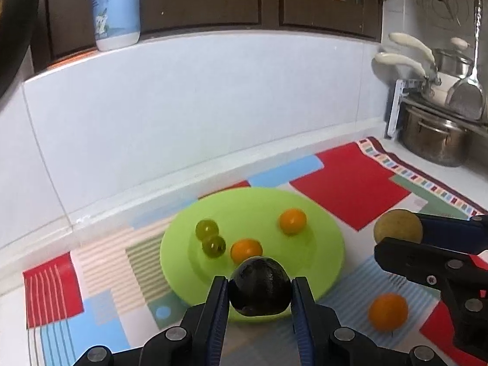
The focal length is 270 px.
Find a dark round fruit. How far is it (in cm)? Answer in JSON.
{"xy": [261, 287], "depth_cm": 10.6}
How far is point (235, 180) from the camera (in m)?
0.42
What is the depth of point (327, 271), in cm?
28.2
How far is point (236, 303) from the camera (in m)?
0.11
